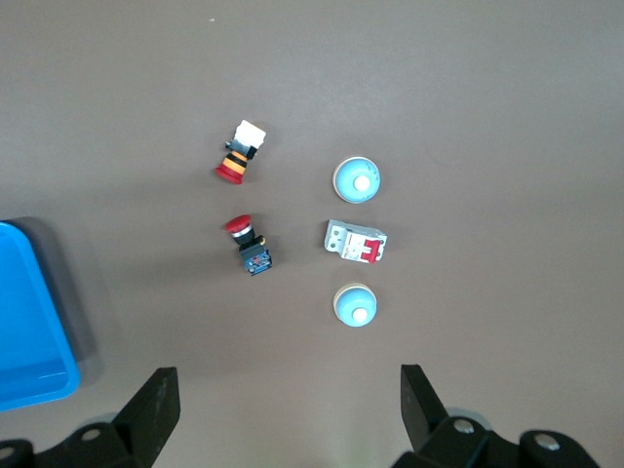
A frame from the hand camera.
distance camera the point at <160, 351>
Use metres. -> 0.562
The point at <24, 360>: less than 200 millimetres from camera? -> no
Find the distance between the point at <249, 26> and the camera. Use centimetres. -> 46.3
